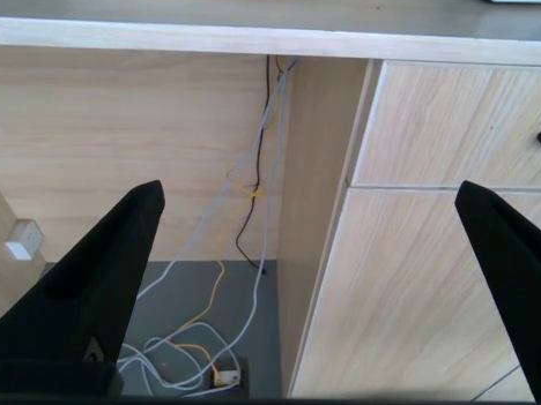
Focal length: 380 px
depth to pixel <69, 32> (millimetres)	275
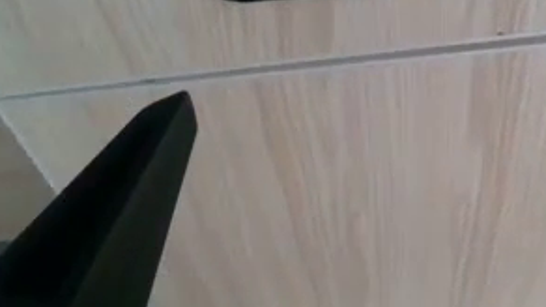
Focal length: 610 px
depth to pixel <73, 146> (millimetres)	495
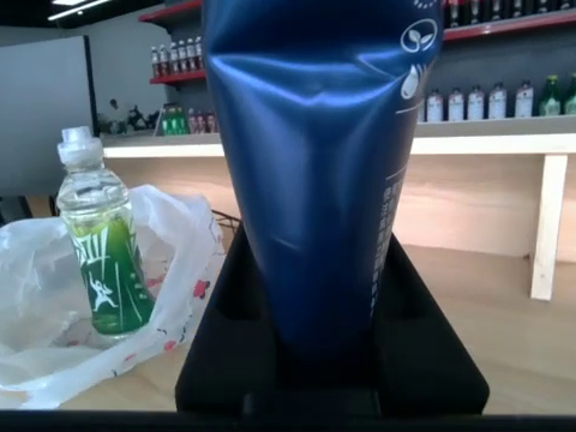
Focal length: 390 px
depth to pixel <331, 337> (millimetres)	76
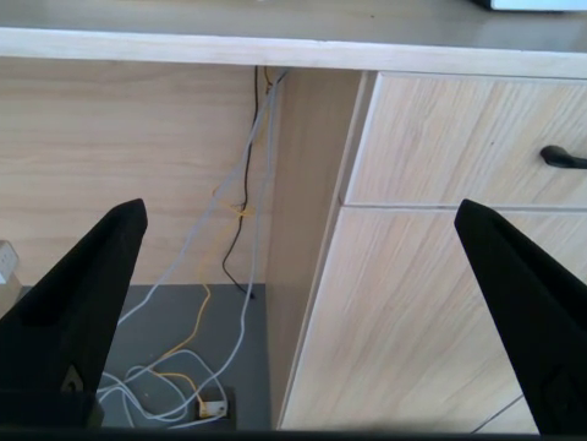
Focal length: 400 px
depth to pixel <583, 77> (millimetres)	318
